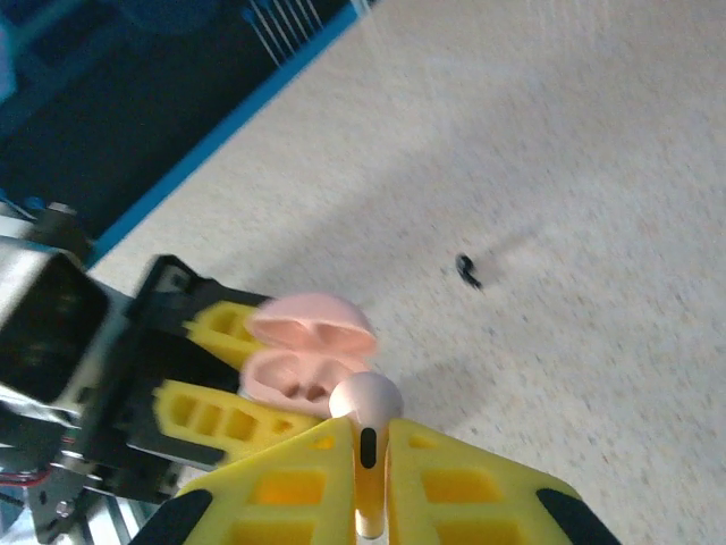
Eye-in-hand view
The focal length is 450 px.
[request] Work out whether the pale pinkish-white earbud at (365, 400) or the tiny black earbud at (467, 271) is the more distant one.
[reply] the tiny black earbud
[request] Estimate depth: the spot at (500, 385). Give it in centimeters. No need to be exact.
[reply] 31 cm
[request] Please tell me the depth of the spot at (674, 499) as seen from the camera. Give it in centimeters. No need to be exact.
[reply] 24 cm
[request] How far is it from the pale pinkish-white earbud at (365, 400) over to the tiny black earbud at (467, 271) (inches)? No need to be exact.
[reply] 11 in
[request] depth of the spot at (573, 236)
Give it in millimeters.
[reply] 350 mm
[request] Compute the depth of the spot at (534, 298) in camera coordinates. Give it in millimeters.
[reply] 335 mm
